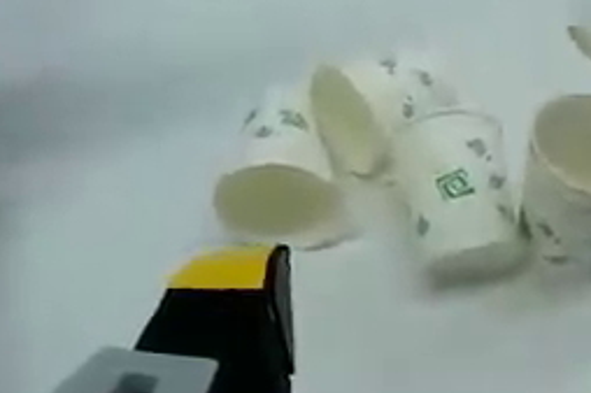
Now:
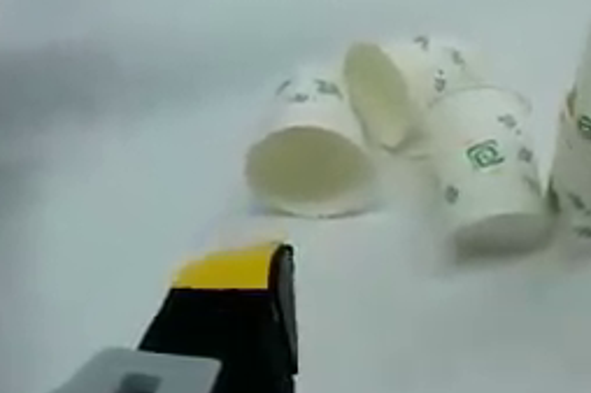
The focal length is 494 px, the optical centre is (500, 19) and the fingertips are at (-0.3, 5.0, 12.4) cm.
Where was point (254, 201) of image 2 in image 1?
[225, 233]
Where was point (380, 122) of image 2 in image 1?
[348, 148]
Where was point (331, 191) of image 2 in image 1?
[302, 223]
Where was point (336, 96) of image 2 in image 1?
[301, 127]
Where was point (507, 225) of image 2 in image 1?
[480, 255]
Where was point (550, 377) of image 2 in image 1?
out of view
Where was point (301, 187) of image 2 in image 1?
[271, 220]
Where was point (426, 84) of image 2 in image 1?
[394, 110]
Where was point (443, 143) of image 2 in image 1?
[412, 171]
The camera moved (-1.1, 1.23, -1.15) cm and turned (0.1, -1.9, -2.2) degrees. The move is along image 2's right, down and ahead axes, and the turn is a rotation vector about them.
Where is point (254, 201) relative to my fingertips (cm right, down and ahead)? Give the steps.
Match in image 1: (225, 233)
Lens distortion: too large to triangulate
Estimated depth: about 26.5 cm
Right of the camera: about -15.3 cm
Down from the camera: about 11.3 cm
From the fingertips = (right, down, depth) - fingertips = (-15.3, 11.3, 26.5) - (-0.3, 5.0, 12.4) = (-15.0, 6.3, 14.1) cm
Between the fingers? no
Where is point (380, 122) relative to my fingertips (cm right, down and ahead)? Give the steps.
Match in image 1: (348, 148)
Lens distortion: too large to triangulate
Estimated depth: about 32.2 cm
Right of the camera: about -8.1 cm
Down from the camera: about 6.9 cm
From the fingertips = (right, down, depth) - fingertips = (-8.1, 6.9, 32.2) - (-0.3, 5.0, 12.4) = (-7.8, 1.9, 19.8) cm
Between the fingers? no
